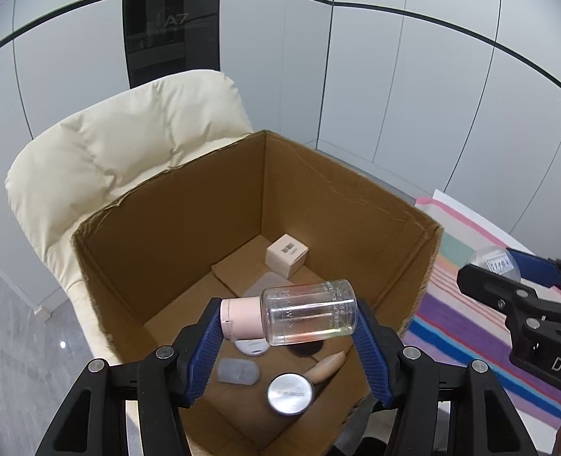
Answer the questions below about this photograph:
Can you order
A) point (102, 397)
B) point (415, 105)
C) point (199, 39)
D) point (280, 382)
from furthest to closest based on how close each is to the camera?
point (415, 105)
point (199, 39)
point (280, 382)
point (102, 397)

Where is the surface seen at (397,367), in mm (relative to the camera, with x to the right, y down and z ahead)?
(39, 47, 67)

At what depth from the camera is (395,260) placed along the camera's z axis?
29.9cm

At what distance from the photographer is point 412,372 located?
0.061 metres

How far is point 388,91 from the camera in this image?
3.593 feet

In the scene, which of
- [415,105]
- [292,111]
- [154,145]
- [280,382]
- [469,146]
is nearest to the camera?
[280,382]

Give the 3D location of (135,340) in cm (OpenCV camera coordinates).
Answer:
(-14.6, 11.0, 19.8)

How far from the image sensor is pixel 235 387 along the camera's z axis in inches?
11.17

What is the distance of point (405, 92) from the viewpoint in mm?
1029

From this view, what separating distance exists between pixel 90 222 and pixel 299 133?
55.70 inches

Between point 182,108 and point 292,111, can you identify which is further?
point 292,111

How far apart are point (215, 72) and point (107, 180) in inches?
12.38

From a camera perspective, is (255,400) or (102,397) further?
(255,400)

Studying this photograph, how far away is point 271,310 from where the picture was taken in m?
0.103

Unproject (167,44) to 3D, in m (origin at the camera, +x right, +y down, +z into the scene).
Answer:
(-1.107, -1.810, 1.749)

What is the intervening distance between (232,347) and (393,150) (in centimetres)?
133.5

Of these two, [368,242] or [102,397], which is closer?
[102,397]

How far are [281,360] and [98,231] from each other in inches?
11.32

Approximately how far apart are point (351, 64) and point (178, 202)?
1348mm

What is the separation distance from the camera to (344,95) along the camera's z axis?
1.299m

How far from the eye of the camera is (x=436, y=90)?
0.902m

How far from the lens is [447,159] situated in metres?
1.049

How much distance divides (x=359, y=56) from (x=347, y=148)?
1.962 feet
